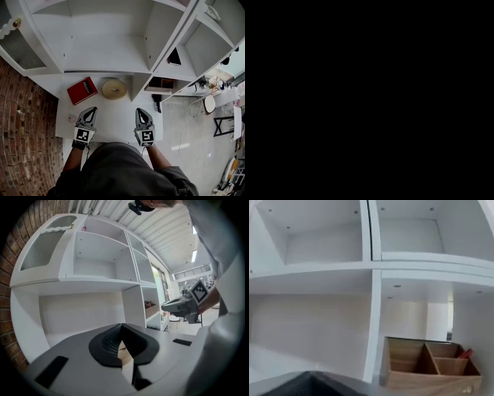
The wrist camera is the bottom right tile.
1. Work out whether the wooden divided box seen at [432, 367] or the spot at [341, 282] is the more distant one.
The spot at [341, 282].
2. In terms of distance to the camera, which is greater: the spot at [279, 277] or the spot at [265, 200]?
The spot at [265, 200].
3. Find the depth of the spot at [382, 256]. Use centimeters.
23.9 cm.
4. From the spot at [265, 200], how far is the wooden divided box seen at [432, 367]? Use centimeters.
68.7 cm.
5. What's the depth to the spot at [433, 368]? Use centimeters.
23.9 cm.
